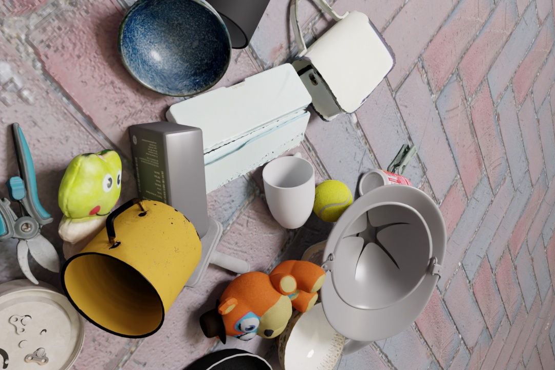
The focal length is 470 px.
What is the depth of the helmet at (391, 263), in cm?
73.0
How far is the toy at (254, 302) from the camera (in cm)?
64.6
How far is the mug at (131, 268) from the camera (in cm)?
45.1
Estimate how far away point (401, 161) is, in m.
0.90
